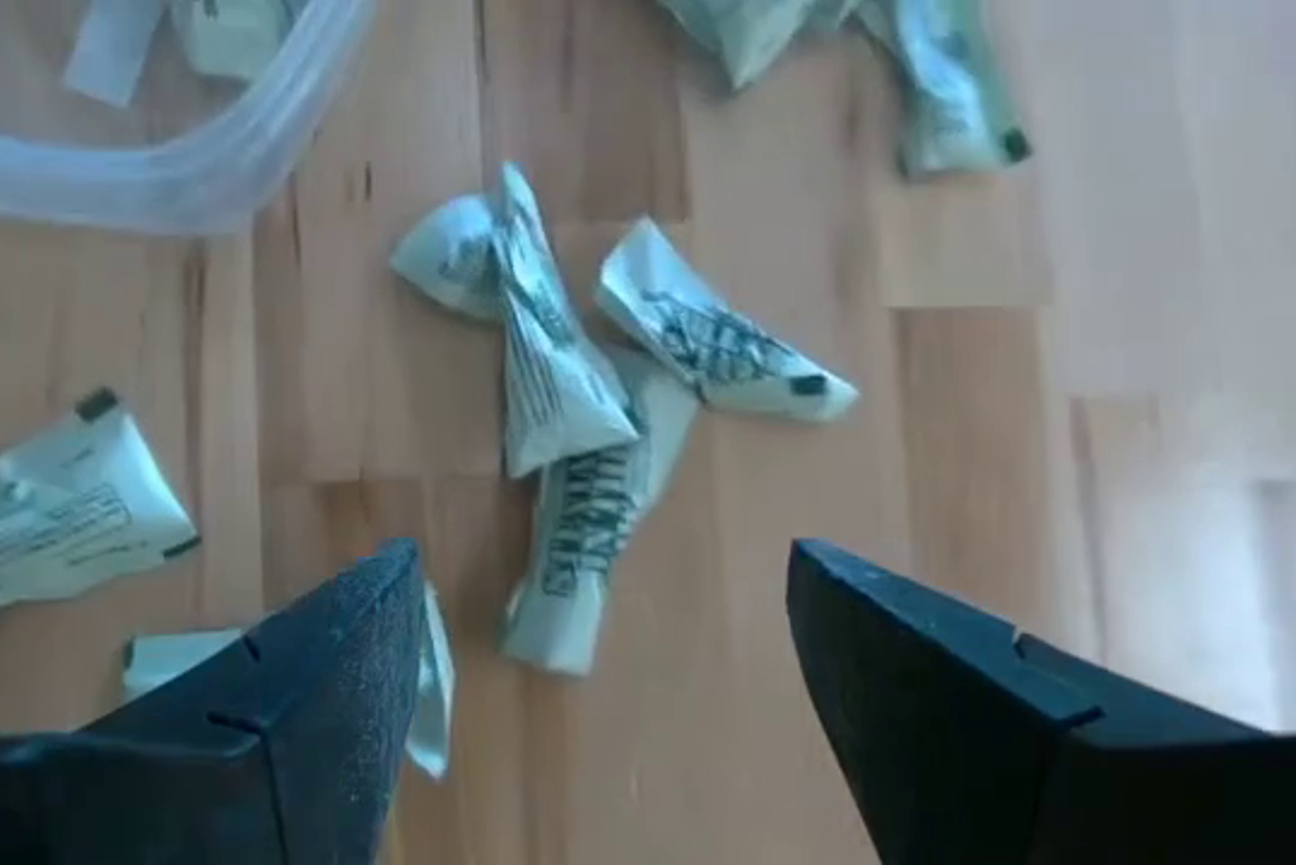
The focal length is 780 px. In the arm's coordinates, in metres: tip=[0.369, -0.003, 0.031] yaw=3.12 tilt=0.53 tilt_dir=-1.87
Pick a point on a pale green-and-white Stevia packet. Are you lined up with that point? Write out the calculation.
Pale green-and-white Stevia packet: pixel (603, 487)
Spot straight below the gripper: (568, 564)
Error right in the picture ~ 0.007 m
Error up in the picture ~ 0.013 m
Picture right, in the arm's axes = (cos(yaw), sin(yaw)) = (cos(3.12), sin(3.12)) = (-1.000, 0.022)
Picture up, in the arm's axes = (-sin(yaw), cos(yaw)) = (-0.022, -1.000)
Move = error right * picture right + error up * picture up = 0.007 * (-1.000, 0.022) + 0.013 * (-0.022, -1.000) = (-0.007, -0.013) m
Goal = tip + move = (0.369, -0.003) + (-0.007, -0.013) = (0.362, -0.016) m
Length of the move = sqrt((-0.007)**2 + (-0.013)**2) = 0.015 m
Lined up (within 0.02 m)? 0.015 < 0.02, so yes
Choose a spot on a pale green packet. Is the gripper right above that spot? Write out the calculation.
Pale green packet: pixel (959, 138)
Spot straight below the gripper: (568, 564)
Error right in the picture ~ 0.090 m
Error up in the picture ~ 0.093 m
Picture right, in the arm's axes = (cos(yaw), sin(yaw)) = (cos(3.12), sin(3.12)) = (-1.000, 0.022)
Picture up, in the arm's axes = (-sin(yaw), cos(yaw)) = (-0.022, -1.000)
Move = error right * picture right + error up * picture up = 0.090 * (-1.000, 0.022) + 0.093 * (-0.022, -1.000) = (-0.092, -0.091) m
Goal = tip + move = (0.369, -0.003) + (-0.092, -0.091) = (0.277, -0.094) m
Length of the move = sqrt((-0.092)**2 + (-0.091)**2) = 0.129 m
Lined up (within 0.02 m)? 0.129 >= 0.02, so no
